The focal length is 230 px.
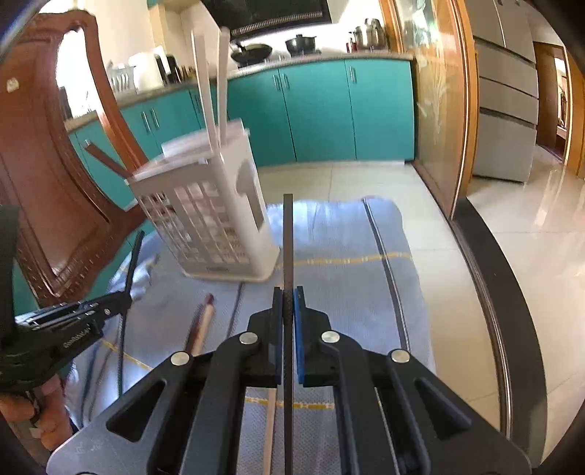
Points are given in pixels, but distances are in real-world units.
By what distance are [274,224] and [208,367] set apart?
28.3 cm

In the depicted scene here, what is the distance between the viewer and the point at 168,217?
0.22 metres

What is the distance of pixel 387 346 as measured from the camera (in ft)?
0.54

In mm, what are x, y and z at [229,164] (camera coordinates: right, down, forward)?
(-51, -62, 180)

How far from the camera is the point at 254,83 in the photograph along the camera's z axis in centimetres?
124.4

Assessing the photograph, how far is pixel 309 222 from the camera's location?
12.78 inches

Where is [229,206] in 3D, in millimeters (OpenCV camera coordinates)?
(-54, -28, 198)

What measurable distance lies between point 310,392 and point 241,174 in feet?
0.66

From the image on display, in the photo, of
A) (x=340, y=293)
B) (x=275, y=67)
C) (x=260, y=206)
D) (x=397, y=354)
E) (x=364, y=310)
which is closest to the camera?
(x=397, y=354)

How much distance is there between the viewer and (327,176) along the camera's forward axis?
4.717ft

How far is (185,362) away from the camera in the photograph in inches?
2.43

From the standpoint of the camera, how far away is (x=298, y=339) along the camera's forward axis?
0.265 feet

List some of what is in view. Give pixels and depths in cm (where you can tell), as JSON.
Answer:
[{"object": "tiled floor", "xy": [529, 238]}, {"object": "holder", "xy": [219, 212], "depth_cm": 20.4}, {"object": "wood-framed glass door", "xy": [438, 109]}]

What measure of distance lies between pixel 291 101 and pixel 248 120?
343 mm

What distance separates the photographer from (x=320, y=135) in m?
1.42

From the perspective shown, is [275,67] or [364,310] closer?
[364,310]

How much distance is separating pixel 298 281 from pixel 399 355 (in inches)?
7.42

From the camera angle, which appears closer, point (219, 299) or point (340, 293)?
point (340, 293)
